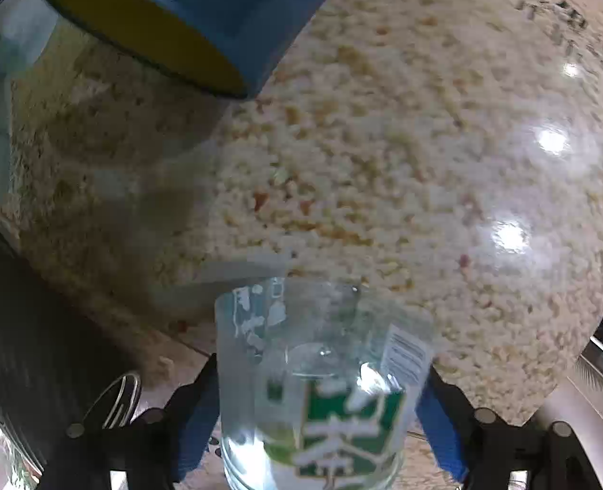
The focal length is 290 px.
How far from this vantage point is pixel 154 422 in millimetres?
67

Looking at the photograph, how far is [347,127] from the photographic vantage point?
11.4 cm

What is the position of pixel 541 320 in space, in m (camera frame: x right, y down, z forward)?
(0.154, 0.043, 0.137)

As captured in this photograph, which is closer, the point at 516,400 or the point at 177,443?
the point at 177,443

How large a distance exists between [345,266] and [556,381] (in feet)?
0.703

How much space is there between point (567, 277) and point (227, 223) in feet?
0.666

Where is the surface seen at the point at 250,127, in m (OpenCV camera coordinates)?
(-0.021, -0.049, 0.115)

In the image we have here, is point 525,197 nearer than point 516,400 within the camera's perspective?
Yes

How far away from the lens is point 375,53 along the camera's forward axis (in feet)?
0.345

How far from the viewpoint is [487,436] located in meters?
0.053

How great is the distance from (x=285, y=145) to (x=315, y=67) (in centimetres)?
3.8

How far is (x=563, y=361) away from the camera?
0.480 ft

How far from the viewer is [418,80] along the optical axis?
0.108 m

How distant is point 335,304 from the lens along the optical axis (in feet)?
0.412

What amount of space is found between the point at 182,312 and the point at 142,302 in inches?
0.94

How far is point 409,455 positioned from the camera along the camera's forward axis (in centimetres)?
16.4

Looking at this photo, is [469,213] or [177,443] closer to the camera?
[177,443]

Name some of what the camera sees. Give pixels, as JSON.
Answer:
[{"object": "cup", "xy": [316, 410]}, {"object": "blue mug", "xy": [201, 19]}]
